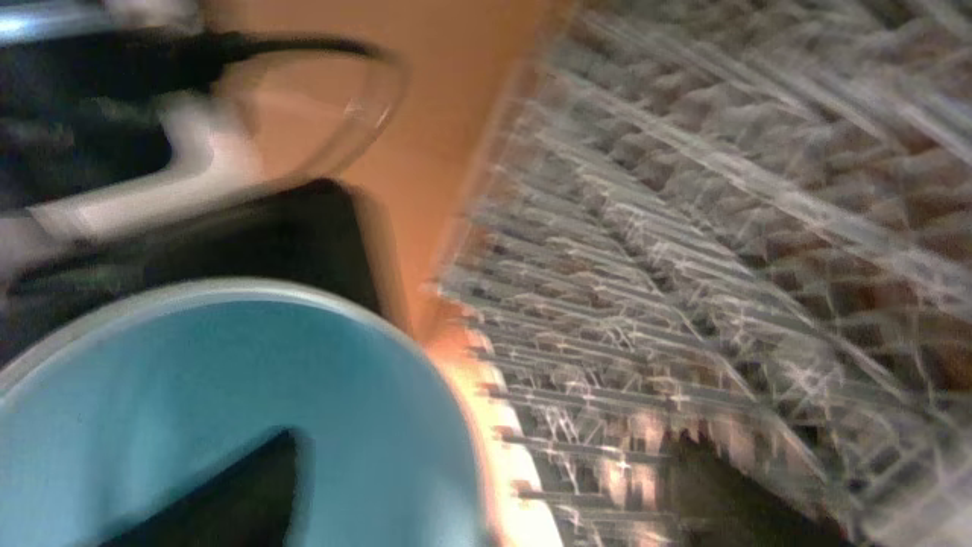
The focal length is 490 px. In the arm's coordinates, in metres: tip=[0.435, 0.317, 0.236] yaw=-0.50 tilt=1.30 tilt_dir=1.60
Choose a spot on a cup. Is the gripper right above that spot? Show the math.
Cup: pixel (199, 411)
Spot straight below the gripper: right of the image
Error right in the image ~ -0.086 m
Error up in the image ~ 0.021 m
Image right, in the arm's axes = (cos(yaw), sin(yaw)) = (cos(-0.50), sin(-0.50)) = (0.878, -0.479)
Image up, in the arm's axes = (-sin(yaw), cos(yaw)) = (0.479, 0.878)
Move = error right * image right + error up * image up = -0.086 * (0.878, -0.479) + 0.021 * (0.479, 0.878) = (-0.065, 0.060) m
New position = tip + move = (0.435, 0.317) + (-0.065, 0.060) = (0.370, 0.377) m
Distance to move = sqrt((-0.065)**2 + 0.060**2) = 0.088 m
Lined up (within 0.02 m)? 0.088 >= 0.02, so no
